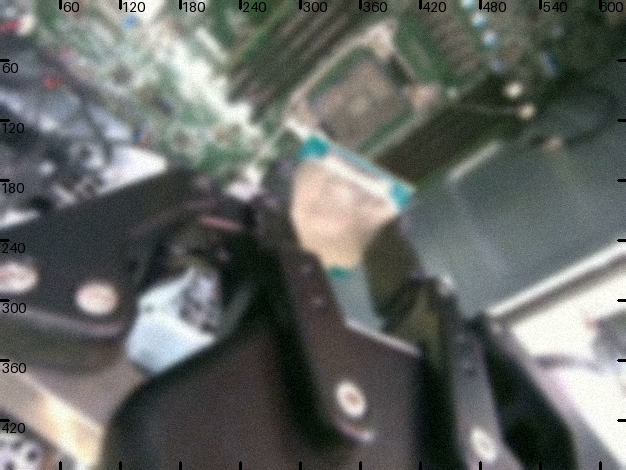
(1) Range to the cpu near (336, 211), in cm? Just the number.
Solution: 14.6
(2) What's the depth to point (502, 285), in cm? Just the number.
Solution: 21.3
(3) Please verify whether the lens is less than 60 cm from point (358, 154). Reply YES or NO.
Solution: YES.
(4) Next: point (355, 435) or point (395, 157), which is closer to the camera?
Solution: point (355, 435)
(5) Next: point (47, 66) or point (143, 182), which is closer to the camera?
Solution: point (143, 182)
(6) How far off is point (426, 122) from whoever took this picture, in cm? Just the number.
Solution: 29.2
